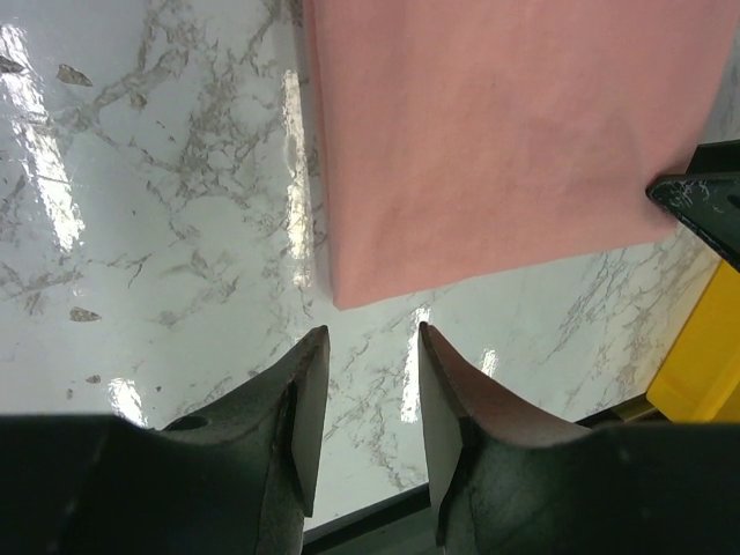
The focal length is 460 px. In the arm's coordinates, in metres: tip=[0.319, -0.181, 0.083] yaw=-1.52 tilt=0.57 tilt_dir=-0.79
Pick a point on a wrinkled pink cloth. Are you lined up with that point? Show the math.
Wrinkled pink cloth: pixel (497, 133)
Where the gripper would land: (302, 247)
Gap right in the image: about 0.088 m
Gap up in the image: about 0.047 m
Image right, in the arm's axes = (cos(yaw), sin(yaw)) = (cos(-1.52), sin(-1.52)) = (0.051, -0.999)
Image up, in the arm's axes = (-sin(yaw), cos(yaw)) = (0.999, 0.051)
Move = gap right * image right + gap up * image up = 0.088 * (0.051, -0.999) + 0.047 * (0.999, 0.051) = (0.051, -0.086) m
Goal = tip + move = (0.319, -0.181) + (0.051, -0.086) = (0.370, -0.267) m
Distance to move = sqrt(0.051^2 + (-0.086)^2) = 0.100 m
Lined up (within 0.02 m)? 0.100 >= 0.02, so no
